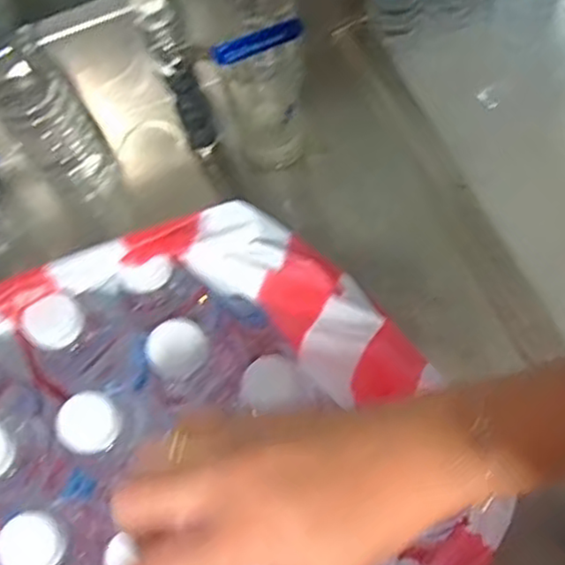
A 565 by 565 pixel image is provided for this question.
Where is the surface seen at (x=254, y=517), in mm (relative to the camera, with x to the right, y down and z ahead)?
(-10, 85, 240)

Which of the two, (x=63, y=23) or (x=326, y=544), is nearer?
(x=326, y=544)

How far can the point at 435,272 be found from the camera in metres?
0.573

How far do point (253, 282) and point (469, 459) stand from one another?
0.577ft

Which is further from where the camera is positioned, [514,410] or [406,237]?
[406,237]

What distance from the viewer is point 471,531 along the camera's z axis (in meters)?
0.356

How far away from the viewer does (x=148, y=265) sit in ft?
1.348

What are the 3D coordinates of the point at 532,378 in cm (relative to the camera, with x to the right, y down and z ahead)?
(10.5, 4.0, 27.3)

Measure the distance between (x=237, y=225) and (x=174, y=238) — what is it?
0.038 meters

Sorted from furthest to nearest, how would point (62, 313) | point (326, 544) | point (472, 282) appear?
point (472, 282)
point (62, 313)
point (326, 544)

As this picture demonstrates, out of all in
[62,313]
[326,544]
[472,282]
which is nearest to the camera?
[326,544]

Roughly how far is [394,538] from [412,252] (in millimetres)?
355

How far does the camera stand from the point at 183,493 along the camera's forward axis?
0.823 ft

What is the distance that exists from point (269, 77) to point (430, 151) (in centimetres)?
15.3

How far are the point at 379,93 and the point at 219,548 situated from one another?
527 mm

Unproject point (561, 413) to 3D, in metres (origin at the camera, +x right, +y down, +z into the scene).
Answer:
(0.115, 0.054, 0.265)

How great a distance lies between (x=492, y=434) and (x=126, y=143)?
556 millimetres

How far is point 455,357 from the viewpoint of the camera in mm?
528

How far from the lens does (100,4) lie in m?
0.616

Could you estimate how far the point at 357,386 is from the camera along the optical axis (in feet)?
1.135

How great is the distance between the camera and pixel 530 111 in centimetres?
66.3

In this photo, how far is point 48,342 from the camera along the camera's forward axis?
0.409 meters

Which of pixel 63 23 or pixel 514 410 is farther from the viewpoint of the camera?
pixel 63 23
